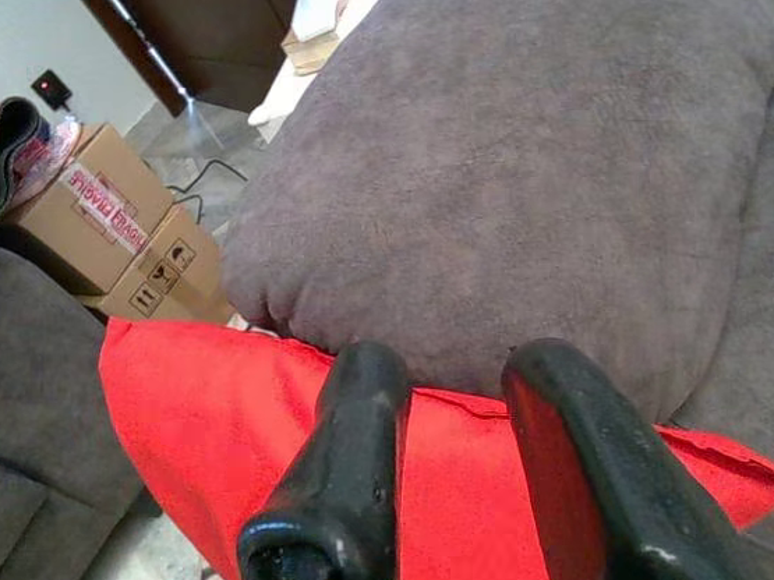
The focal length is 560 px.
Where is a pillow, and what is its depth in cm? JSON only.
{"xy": [502, 173], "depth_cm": 24.5}
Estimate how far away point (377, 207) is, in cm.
25.7
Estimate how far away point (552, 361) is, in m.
0.089
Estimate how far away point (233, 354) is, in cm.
30.7
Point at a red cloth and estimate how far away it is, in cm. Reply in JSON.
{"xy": [211, 403], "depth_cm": 30.1}
